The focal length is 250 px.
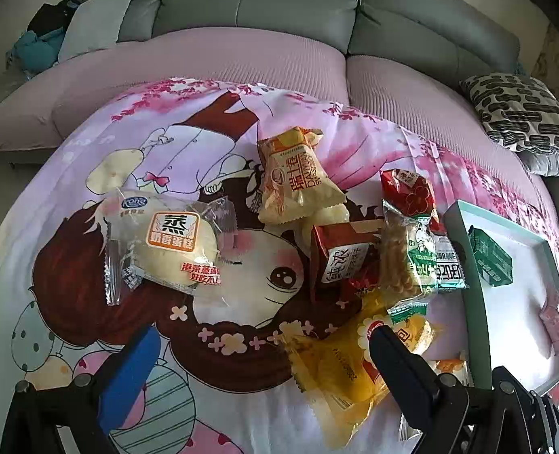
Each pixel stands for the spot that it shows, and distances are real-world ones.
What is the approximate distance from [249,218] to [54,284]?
0.180m

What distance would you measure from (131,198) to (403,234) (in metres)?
0.180

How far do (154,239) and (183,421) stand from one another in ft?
0.389

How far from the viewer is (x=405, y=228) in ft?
0.467

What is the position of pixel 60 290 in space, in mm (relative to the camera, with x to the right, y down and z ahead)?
(-176, 45, 137)

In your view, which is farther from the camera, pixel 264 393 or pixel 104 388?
pixel 264 393

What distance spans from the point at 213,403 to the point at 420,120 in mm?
523

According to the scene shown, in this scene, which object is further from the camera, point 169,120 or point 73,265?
point 169,120

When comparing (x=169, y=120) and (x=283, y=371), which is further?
(x=169, y=120)

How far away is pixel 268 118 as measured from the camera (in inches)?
11.09

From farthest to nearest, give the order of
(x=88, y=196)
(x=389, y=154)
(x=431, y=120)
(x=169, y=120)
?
1. (x=431, y=120)
2. (x=389, y=154)
3. (x=169, y=120)
4. (x=88, y=196)

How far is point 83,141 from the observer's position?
0.775 feet

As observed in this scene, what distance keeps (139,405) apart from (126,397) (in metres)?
0.085

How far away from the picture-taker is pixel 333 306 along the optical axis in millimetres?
175

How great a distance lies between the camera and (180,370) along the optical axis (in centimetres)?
13.3

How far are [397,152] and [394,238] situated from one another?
202mm

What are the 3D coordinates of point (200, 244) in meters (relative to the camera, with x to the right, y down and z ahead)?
(-0.049, 0.010, 0.149)

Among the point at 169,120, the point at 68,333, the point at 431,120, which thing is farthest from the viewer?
the point at 431,120

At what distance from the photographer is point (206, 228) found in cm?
15.8

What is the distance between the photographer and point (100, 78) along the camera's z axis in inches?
17.00

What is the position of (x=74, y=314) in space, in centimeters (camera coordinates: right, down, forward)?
(-15.5, 6.2, 13.2)

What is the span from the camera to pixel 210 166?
225 millimetres

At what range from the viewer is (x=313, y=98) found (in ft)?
1.143
